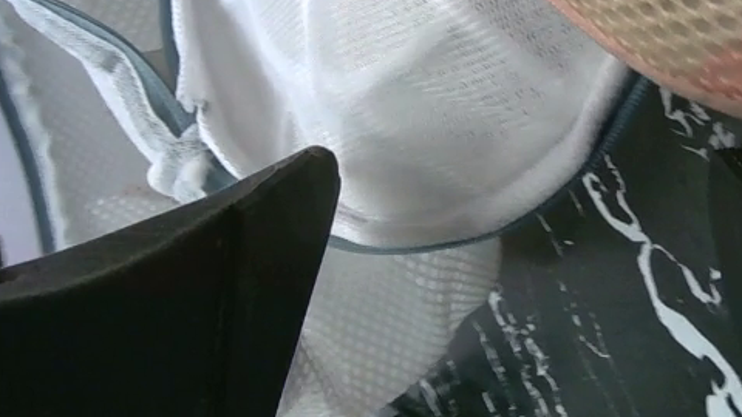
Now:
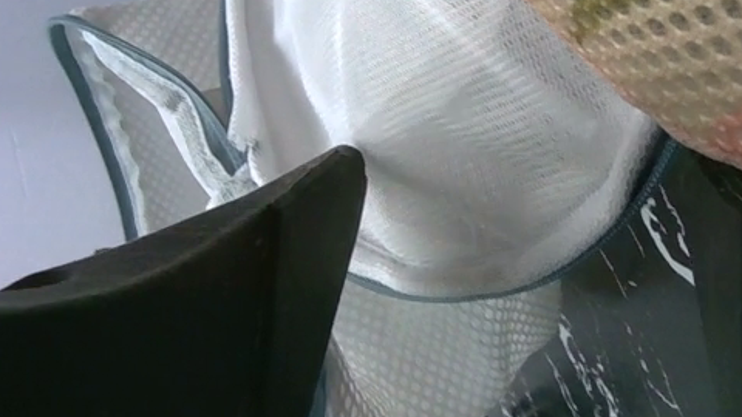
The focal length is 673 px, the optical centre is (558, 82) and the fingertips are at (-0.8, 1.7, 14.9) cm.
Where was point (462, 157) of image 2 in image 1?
[429, 113]
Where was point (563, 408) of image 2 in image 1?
[488, 372]
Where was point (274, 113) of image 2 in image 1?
[222, 75]
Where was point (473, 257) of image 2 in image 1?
[437, 207]
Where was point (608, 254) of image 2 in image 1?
[545, 214]
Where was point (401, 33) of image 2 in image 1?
out of view
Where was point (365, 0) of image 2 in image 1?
out of view
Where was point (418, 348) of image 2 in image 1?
[362, 305]
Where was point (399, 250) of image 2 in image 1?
[359, 207]
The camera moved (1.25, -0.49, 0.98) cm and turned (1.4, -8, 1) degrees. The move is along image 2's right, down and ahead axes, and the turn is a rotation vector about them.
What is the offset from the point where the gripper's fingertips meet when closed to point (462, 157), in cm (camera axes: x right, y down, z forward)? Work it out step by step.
Match in image 1: (429, 113)
Lens distortion: small
Corrected for the turn = (429, 113) rotated by (-1.4, 8, -1) degrees = (525, 130)
Parallax in x = 525 - 462 = 63 px
Pixels from centre = 525 - 558 = -33 px
Depth = (focal length × move right - pixels from centre × move ahead) / parallax = (673 × 1.25 - (-33) × 0.98) / 63 = (841.25 - (-32.34)) / 63 = 873.59 / 63 = 13.9 cm
Right of the camera = (x - centre x) × depth / focal length = (462 - 558) × 13.9 / 673 = -2.0 cm
Down from the camera = (y - centre y) × depth / focal length = (157 - 82) × 13.9 / 673 = 1.5 cm
From the fingertips = (right, down, depth) - fingertips = (-2.0, 1.5, 13.9) - (-0.8, 1.7, 14.9) = (-1.2, -0.2, -1.0) cm
Would the fingertips close on that exact spot? yes
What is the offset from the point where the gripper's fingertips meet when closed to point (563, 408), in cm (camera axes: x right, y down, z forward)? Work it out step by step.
Match in image 1: (488, 372)
Lens distortion: small
Corrected for the turn = (488, 372) rotated by (-1.4, 8, -1) degrees = (587, 391)
Parallax in x = 587 - 563 = 24 px
Pixels from centre = 587 - 558 = 29 px
Depth = (focal length × move right - pixels from centre × move ahead) / parallax = (673 × 1.25 - 29 × 0.98) / 24 = (841.25 - 28.42) / 24 = 812.83 / 24 = 33.9 cm
Right of the camera ≈ 0.2 cm
Down from the camera ≈ 16.6 cm
From the fingertips = (right, down, depth) - fingertips = (0.2, 16.6, 33.9) - (-0.8, 1.7, 14.9) = (1.0, 14.9, 19.0) cm
Would the fingertips close on that exact spot? no
